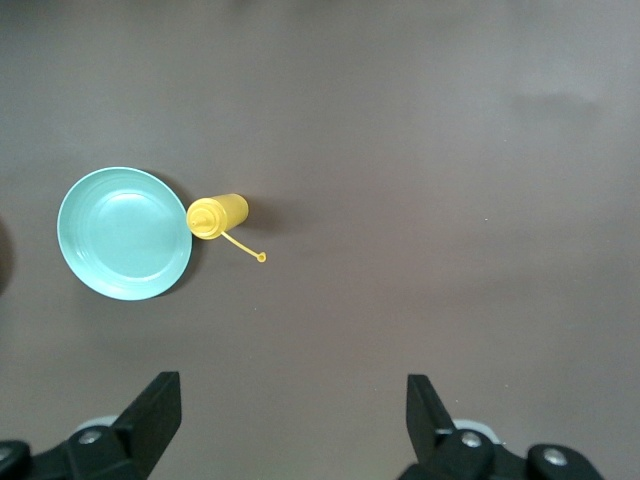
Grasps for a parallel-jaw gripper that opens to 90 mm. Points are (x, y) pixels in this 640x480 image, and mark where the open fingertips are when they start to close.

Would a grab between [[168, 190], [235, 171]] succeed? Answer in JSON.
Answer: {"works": false, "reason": "misses"}

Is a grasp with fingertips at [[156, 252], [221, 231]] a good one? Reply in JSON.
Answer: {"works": false, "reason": "finger_hits_object"}

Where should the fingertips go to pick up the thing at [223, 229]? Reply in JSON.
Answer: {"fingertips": [[199, 190], [223, 242]]}

